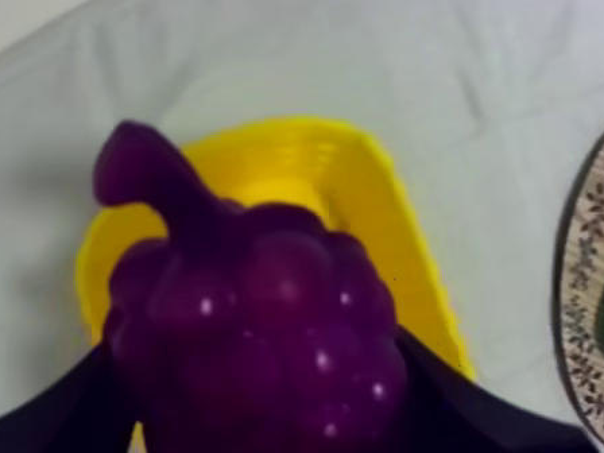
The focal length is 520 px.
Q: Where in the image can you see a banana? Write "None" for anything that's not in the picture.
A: None
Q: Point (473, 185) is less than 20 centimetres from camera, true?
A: No
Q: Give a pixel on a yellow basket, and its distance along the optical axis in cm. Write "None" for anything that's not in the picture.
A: (388, 215), 29.2 centimetres
